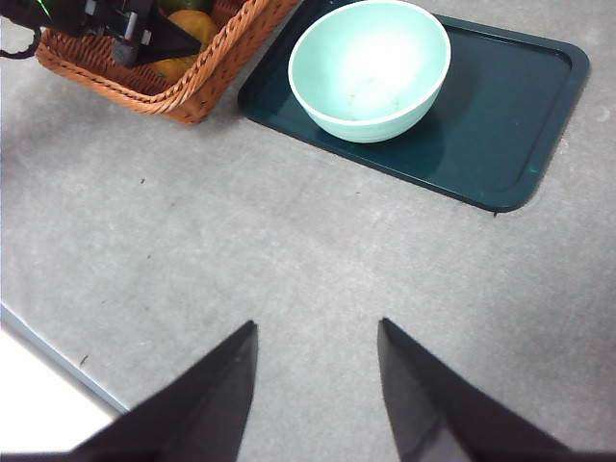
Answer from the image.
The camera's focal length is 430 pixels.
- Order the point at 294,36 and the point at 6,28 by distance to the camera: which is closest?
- the point at 294,36
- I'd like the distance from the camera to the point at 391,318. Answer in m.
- 0.303 m
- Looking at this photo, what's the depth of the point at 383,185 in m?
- 0.348 m
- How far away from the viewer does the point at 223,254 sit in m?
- 0.349 m
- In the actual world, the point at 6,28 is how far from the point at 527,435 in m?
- 0.700 m
